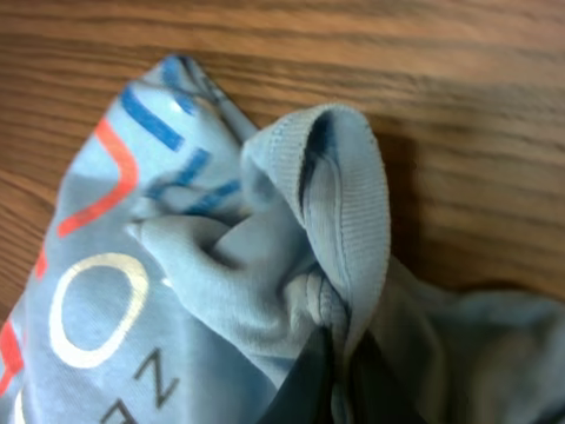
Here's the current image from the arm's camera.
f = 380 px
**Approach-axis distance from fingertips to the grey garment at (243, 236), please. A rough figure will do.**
Approximately 3 cm

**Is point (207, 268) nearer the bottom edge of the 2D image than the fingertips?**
No

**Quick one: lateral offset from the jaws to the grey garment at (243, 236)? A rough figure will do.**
Left 3 cm

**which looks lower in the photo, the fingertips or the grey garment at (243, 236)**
The fingertips

